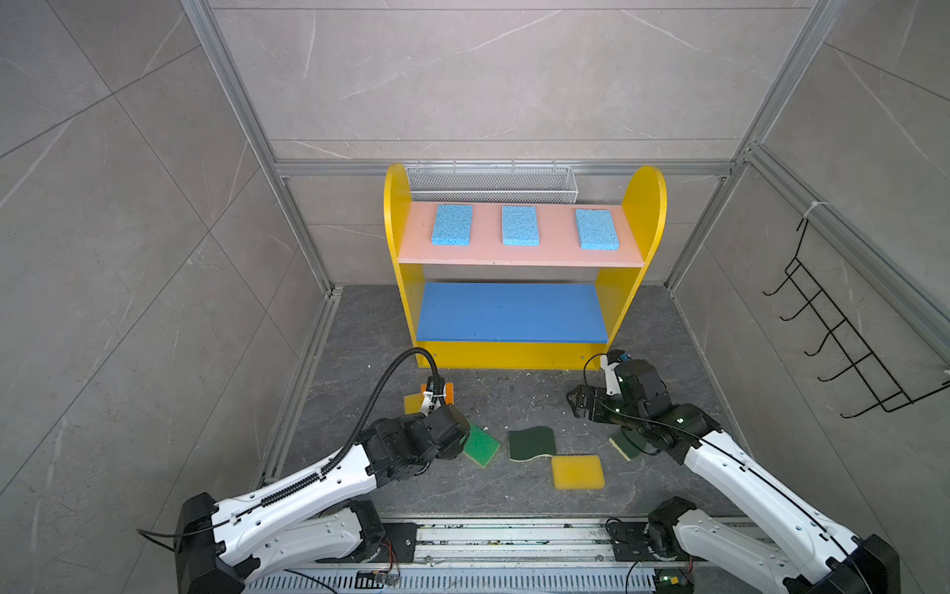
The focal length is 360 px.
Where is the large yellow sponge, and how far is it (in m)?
(569, 472), 0.828 m
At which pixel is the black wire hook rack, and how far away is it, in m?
(889, 396), 0.594 m
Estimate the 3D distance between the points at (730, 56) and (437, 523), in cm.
118.5
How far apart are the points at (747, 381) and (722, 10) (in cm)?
83.8
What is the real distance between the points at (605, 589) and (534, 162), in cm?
96.1
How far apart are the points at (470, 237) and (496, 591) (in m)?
0.701
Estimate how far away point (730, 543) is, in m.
0.551
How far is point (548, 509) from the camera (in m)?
0.797
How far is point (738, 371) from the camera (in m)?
0.972
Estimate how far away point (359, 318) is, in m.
1.143
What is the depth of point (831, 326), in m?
0.701
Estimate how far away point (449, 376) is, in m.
1.006
